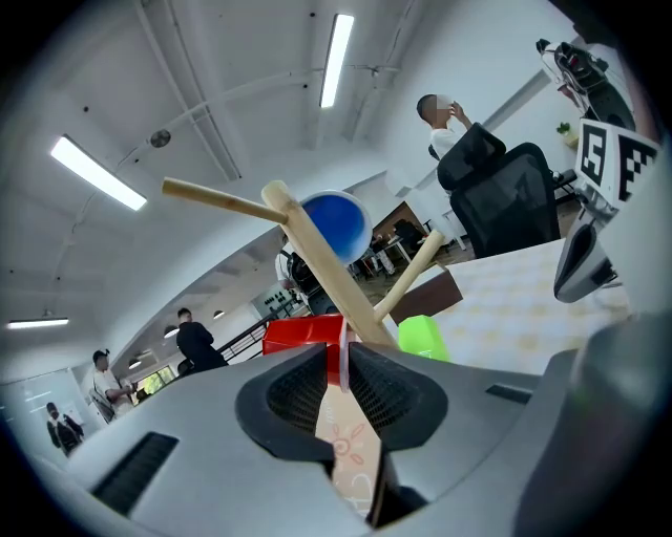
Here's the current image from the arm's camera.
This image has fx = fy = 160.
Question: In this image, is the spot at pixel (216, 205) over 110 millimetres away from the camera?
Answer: no

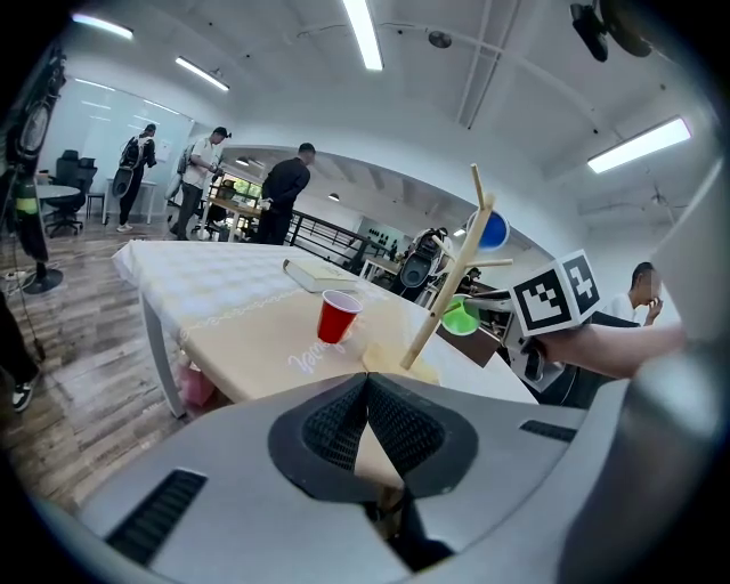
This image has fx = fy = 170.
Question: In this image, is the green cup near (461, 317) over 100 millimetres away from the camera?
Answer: yes

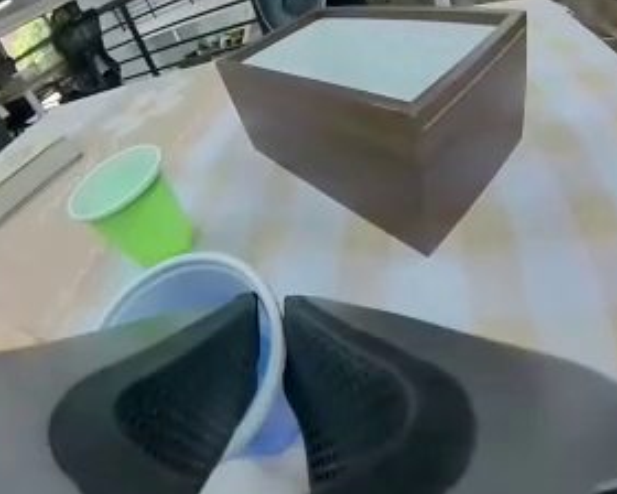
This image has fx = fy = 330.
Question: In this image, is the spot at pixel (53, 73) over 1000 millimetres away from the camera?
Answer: yes

